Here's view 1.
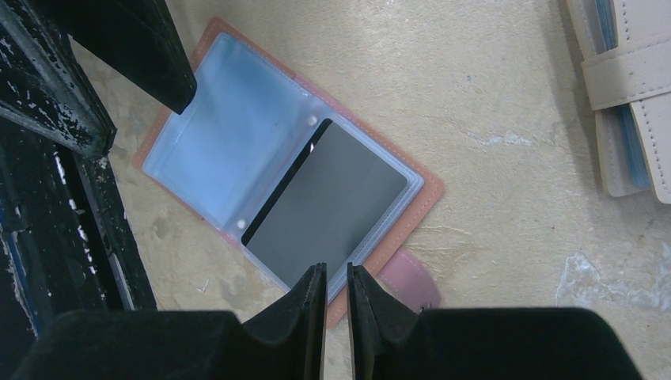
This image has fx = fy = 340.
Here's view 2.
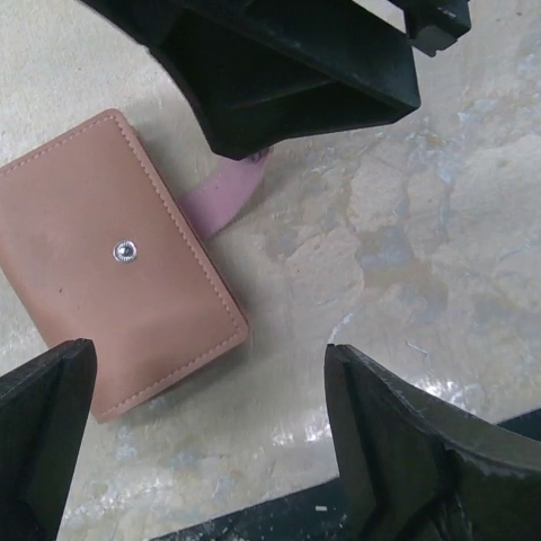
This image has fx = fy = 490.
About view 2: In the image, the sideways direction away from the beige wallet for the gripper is right.
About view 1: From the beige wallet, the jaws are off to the left as seen in the photo.
